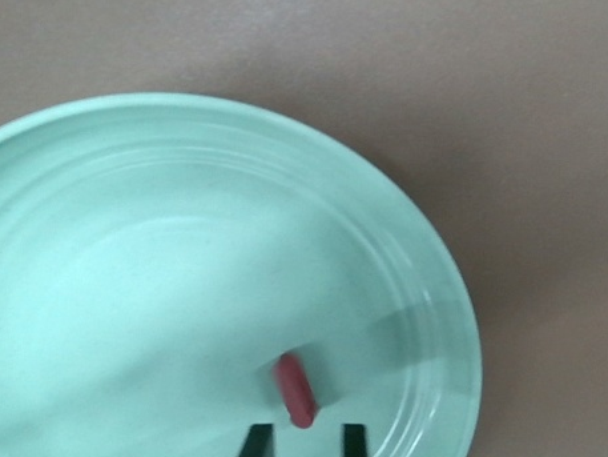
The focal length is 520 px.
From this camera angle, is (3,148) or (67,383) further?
(67,383)

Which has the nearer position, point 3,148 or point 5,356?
point 3,148

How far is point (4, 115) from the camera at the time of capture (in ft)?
0.56

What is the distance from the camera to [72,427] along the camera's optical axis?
189 mm

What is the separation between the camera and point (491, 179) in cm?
17.8

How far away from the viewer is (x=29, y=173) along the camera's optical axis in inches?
6.22

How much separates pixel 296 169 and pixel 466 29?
72 millimetres

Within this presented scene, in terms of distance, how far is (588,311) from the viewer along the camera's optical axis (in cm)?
19.1

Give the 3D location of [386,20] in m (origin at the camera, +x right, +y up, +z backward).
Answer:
(0.026, 0.065, -0.165)

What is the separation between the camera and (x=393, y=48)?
0.548ft

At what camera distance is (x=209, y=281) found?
17.7 centimetres

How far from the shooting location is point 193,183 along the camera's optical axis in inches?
6.53

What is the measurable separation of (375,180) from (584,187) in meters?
0.09

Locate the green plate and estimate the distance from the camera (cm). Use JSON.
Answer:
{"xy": [111, 280], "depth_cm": 17.6}

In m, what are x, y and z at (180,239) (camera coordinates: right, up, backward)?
(-0.040, -0.004, -0.173)

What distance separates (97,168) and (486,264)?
0.443 feet

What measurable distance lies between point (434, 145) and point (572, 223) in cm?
6.0

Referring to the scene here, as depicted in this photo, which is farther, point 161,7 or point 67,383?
point 67,383
